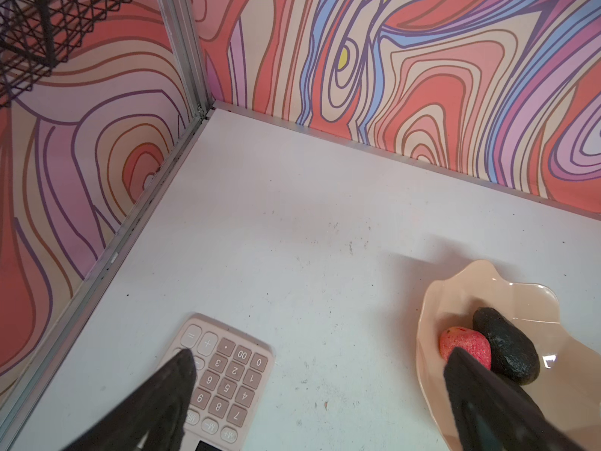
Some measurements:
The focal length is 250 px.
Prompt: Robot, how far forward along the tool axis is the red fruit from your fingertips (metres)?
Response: 0.160 meters.

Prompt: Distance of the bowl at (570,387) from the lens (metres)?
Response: 0.327 meters.

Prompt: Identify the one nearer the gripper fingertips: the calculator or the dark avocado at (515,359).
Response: The calculator.

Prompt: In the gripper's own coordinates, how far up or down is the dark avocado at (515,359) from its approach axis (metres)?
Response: Down: 0.195 meters.

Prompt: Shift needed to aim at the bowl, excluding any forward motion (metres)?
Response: Right: 0.330 meters and down: 0.240 meters.

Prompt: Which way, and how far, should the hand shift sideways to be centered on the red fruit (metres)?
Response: Right: 0.179 meters.

